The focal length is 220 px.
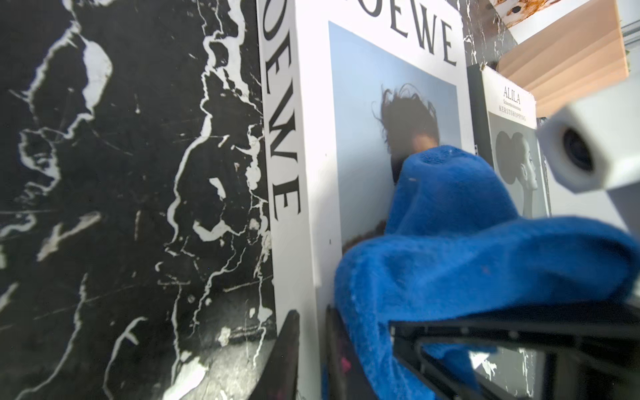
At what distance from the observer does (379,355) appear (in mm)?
96

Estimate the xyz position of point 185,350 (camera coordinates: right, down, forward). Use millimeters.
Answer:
(-55, 62, 96)

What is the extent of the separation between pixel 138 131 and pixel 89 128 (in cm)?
1.5

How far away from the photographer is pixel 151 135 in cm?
9.6

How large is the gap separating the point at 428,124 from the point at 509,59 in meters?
0.345

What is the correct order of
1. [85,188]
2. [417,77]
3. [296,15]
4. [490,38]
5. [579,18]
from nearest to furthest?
[85,188] → [296,15] → [417,77] → [579,18] → [490,38]

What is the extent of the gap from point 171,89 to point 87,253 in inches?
2.78

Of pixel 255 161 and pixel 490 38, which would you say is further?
pixel 490 38

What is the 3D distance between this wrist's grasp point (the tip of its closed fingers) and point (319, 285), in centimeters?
1.4

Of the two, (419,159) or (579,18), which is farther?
(579,18)

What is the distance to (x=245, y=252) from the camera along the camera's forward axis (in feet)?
0.372

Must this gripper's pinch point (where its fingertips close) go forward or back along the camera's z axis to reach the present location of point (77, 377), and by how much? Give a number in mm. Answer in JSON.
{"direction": "back", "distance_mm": 17}

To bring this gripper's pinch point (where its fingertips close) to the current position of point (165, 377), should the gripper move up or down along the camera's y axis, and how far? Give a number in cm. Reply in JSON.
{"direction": "down", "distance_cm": 1.9}

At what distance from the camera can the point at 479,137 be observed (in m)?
0.196

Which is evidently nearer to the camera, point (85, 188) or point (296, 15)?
point (85, 188)

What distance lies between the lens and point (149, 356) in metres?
0.089

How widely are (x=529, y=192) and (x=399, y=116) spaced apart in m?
0.213

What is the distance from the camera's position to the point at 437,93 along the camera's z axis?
6.86 inches

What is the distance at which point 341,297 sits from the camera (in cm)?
9.1

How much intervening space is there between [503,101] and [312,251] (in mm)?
254

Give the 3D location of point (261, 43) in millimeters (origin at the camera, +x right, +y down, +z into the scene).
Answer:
(-29, -79, 124)

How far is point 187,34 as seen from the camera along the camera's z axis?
0.352ft

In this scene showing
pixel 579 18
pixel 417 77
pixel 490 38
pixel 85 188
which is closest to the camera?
pixel 85 188

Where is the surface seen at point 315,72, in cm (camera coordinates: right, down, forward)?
(0.1, -5.6, 10.9)

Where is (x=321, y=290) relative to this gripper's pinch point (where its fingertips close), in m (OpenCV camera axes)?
(0.003, -0.011, 0.003)

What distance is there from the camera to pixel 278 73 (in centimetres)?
11.3

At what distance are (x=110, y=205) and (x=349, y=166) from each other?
0.105m
